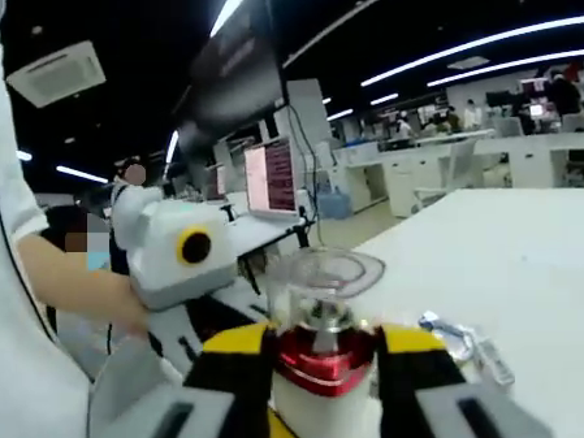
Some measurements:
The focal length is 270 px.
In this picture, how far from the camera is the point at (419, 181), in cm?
263.8 cm.
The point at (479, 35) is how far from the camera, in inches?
118.7 in.
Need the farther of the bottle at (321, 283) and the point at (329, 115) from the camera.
The point at (329, 115).
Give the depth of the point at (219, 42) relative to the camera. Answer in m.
0.703 m.
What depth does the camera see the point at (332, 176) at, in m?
4.065 m.
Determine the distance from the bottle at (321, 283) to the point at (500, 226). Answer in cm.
74.9 cm.
